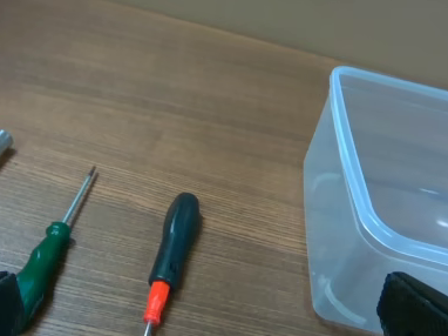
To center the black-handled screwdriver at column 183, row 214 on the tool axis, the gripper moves 0.014 meters to the left and 0.083 meters down.
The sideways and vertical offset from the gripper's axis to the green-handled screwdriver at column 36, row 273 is 0.096 meters to the left and 0.086 meters down.
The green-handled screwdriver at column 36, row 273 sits 0.161 meters from the gripper's fingertips.
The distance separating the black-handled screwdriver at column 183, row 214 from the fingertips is 0.174 meters.
